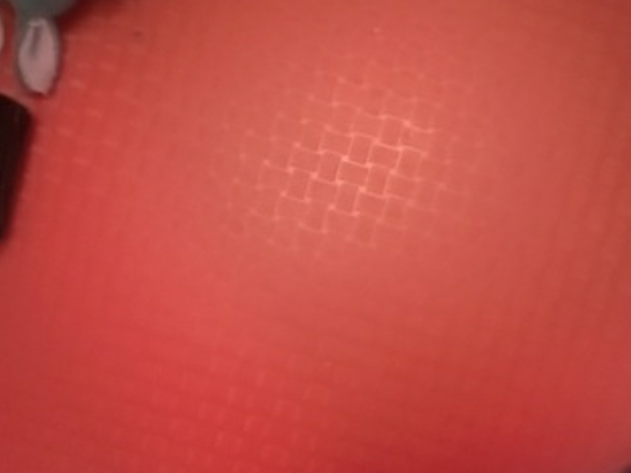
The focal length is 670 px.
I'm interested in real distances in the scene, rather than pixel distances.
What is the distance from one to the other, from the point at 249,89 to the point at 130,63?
41 millimetres

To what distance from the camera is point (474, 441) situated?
0.713 feet

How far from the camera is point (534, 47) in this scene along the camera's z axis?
0.225m

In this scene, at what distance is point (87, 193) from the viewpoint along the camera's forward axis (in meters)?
0.232

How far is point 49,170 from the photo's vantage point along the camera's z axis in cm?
23.3

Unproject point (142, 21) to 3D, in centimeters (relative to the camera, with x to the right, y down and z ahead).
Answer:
(-5.8, -7.2, 23.5)

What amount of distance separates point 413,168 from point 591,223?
0.063m

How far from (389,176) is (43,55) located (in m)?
0.120

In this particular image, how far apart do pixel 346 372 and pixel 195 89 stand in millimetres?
107

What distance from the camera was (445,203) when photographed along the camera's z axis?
0.224m

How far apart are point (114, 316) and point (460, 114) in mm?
135

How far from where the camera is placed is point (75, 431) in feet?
0.744

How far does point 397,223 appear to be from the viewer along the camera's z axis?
224 millimetres

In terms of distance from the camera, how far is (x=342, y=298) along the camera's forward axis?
0.224 meters

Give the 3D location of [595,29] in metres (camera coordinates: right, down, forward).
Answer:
(0.093, -0.070, 0.224)

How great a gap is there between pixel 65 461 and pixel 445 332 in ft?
0.454

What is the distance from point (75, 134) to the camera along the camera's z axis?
233mm

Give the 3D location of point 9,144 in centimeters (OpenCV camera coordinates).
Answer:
(-9.8, -3.0, 22.1)
